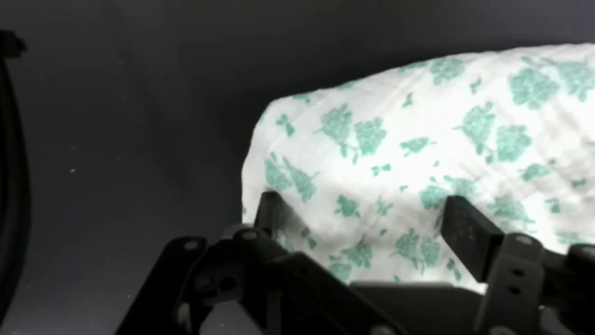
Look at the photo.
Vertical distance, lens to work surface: 159 millimeters
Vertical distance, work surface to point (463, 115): 19 millimeters
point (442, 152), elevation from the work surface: 21 millimeters
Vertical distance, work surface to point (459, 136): 21 millimeters
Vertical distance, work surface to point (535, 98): 20 millimeters
